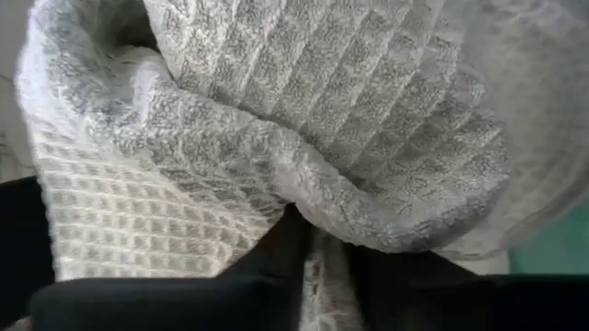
Q: What is the fingertip distance to the light grey waffle towel located at [304, 130] (millimeters)?
A: 37 millimetres
